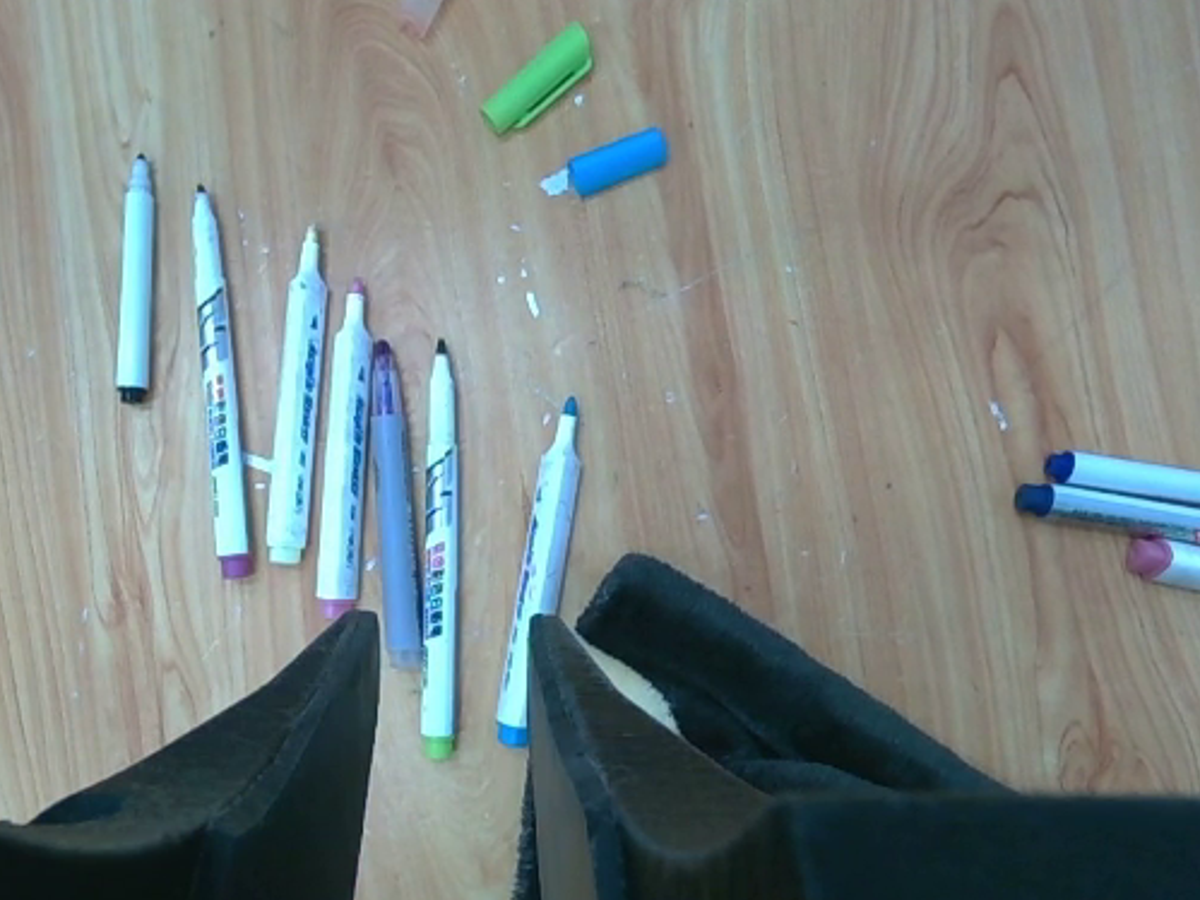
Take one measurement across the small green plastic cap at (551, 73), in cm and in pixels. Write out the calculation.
Physical span ≈ 4.1 cm
Edges: (493, 128), (588, 39)
Apparent span = √((588 − 493)² + (128 − 39)²) = 130 px
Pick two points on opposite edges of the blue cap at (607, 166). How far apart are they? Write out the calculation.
Physical span ≈ 3.3 cm
Edges: (571, 181), (667, 142)
Apparent span = √((667 − 571)² + (181 − 142)²) = 104 px
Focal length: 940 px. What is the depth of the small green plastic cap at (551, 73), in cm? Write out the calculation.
Distance from the camera = focal length × physical span / apparent span = 940 × 4.1 / 130 = 29.6 cm
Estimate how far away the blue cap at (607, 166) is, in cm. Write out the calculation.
Distance from the camera = focal length × physical span / apparent span = 940 × 3.3 / 104 = 29.8 cm
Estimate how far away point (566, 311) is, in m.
0.307
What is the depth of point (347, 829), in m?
0.120
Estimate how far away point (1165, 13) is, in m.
0.296
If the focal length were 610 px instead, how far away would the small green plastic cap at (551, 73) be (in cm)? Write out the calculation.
Distance from the camera = focal length × physical span / apparent span = 610 × 4.1 / 130 = 19.2 cm
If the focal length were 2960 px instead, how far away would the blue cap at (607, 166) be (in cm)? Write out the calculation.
Distance from the camera = focal length × physical span / apparent span = 2960 × 3.3 / 104 = 93.9 cm
